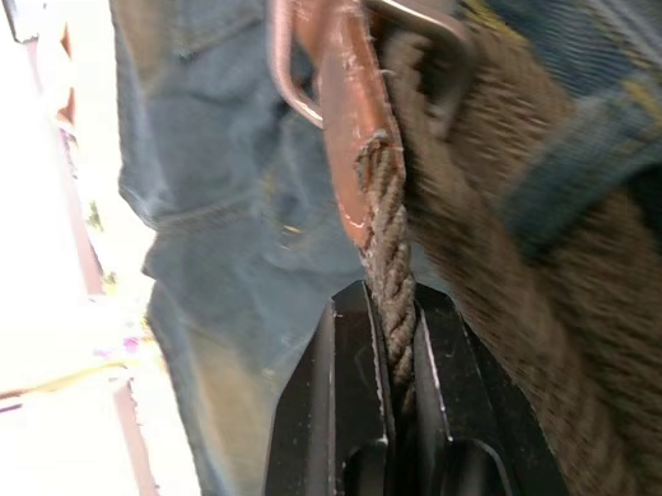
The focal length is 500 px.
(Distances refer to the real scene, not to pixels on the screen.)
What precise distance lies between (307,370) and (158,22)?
11.61 inches

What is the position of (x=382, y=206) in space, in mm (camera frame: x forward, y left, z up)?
(77, -8, 6)

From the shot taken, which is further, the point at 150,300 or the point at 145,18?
the point at 150,300

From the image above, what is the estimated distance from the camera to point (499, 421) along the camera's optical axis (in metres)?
0.061

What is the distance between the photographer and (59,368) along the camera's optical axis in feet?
1.337

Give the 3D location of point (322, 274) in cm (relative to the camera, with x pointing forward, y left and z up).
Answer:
(20.6, 0.3, -1.1)

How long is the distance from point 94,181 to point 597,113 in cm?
63.3

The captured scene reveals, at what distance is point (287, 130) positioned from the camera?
20.8 centimetres

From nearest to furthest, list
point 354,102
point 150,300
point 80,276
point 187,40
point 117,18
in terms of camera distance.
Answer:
1. point 354,102
2. point 187,40
3. point 117,18
4. point 150,300
5. point 80,276

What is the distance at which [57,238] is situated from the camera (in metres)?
0.784

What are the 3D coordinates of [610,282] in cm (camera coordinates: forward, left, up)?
(8.9, -5.1, -0.6)

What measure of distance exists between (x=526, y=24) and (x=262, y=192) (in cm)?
15.0

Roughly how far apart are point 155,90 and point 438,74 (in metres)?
0.260

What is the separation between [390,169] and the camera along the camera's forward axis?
0.079 metres

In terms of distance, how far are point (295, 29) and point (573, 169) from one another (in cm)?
6.4

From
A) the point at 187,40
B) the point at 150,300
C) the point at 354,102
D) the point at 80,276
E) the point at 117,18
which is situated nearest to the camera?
the point at 354,102

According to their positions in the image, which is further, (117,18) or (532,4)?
(117,18)

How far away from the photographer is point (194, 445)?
405 mm

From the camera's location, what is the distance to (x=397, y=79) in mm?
90

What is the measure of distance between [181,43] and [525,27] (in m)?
0.225

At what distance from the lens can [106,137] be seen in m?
0.539

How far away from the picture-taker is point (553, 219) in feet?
0.304

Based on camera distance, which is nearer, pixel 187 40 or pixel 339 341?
pixel 339 341
